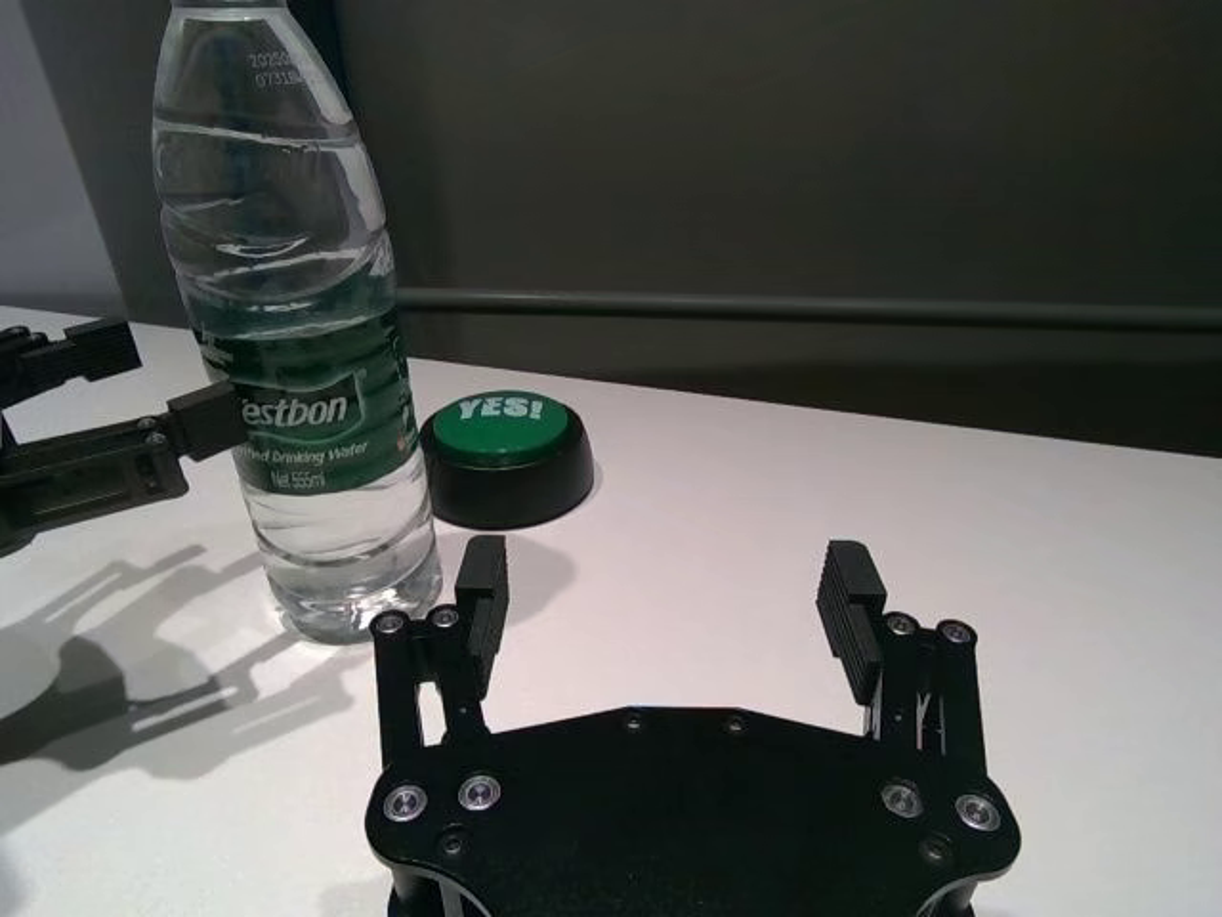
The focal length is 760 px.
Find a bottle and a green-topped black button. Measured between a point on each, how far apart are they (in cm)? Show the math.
Bottle: pixel (273, 220), depth ≈ 20.2 cm
Green-topped black button: pixel (506, 453), depth ≈ 33.9 cm
Gap in the image plane ≈ 7.5 cm
Depth gap = 33.9 - 20.2 = 13.7 cm
Total distance = √(gap in the image plane² + depth gap²) = √(7.5² + 13.7²) = 15.6 cm
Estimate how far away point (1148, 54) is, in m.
0.70
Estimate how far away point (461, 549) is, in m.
0.34
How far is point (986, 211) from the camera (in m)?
0.79
